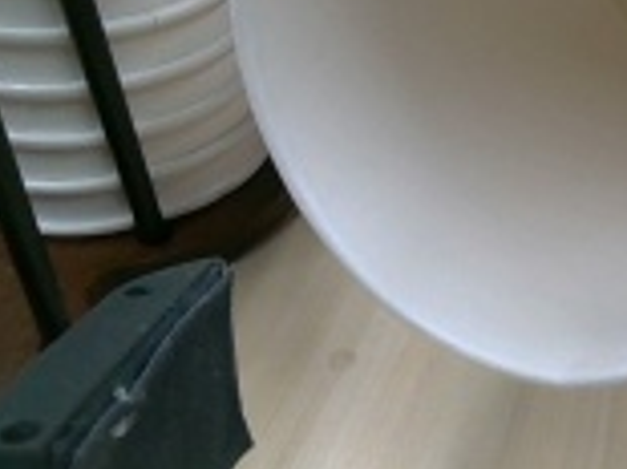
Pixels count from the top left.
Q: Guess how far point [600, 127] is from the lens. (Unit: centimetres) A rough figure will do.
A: About 17 cm.
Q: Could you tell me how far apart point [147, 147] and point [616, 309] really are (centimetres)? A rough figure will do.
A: About 12 cm.
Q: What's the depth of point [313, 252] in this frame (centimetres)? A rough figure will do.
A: About 24 cm.
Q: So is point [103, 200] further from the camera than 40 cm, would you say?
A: No.
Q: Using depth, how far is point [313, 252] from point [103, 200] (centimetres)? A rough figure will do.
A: About 5 cm.
